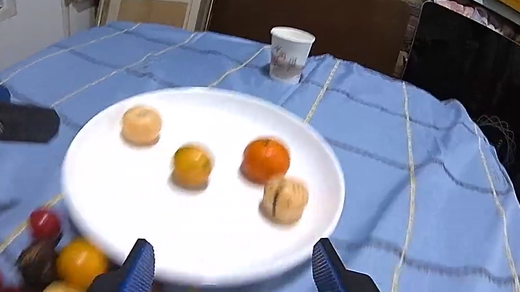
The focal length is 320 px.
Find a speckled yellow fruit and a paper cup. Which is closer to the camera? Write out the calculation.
Speckled yellow fruit: at (191, 160), depth ≈ 28.0 cm
Paper cup: at (291, 46), depth ≈ 47.7 cm
Compare the depths: 28.0 < 47.7
Answer: speckled yellow fruit
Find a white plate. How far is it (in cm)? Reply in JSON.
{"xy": [211, 237], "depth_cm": 25.2}
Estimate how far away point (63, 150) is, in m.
0.321
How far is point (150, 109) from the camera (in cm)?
32.3
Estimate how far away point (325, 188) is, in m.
0.288
